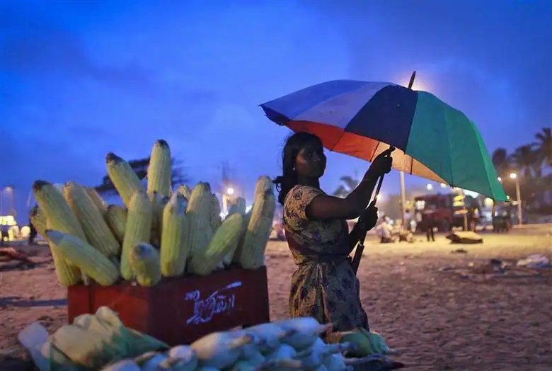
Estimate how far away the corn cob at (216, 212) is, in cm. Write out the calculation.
Edges: (214, 193), (214, 231)
Physical span ≈ 15.9 cm
Span in pixels = 231 - 193 = 38 px
Focal length ≈ 550 px
Distance from the camera = focal length * physical span / span in pixels = 550 * 15.9 / 38 = 230.1 cm
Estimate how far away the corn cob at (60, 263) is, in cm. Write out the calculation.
Edges: (34, 206), (73, 285)
Physical span ≈ 30.4 cm
Span in pixels = sqrt((73 - 34)^2 + (285 - 206)^2) = 88 px
Distance from the camera = focal length * physical span / span in pixels = 550 * 30.4 / 88 = 190.0 cm
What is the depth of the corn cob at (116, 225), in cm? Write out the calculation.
Edges: (122, 206), (117, 240)
Physical span ≈ 12.2 cm
Span in pixels = sqrt((122 - 117)^2 + (240 - 206)^2) = 34 px
Distance from the camera = focal length * physical span / span in pixels = 550 * 12.2 / 34 = 197.4 cm
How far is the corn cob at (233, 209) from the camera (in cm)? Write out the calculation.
Edges: (234, 197), (229, 265)
Physical span ≈ 28.8 cm
Span in pixels = sqrt((234 - 229)^2 + (265 - 197)^2) = 68 px
Distance from the camera = focal length * physical span / span in pixels = 550 * 28.8 / 68 = 232.9 cm
